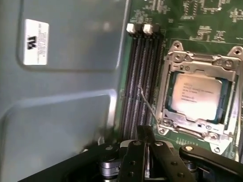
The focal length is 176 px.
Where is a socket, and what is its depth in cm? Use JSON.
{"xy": [201, 94], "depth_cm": 16.5}
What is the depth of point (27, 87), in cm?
11.9
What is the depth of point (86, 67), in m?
0.17
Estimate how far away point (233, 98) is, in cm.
15.8
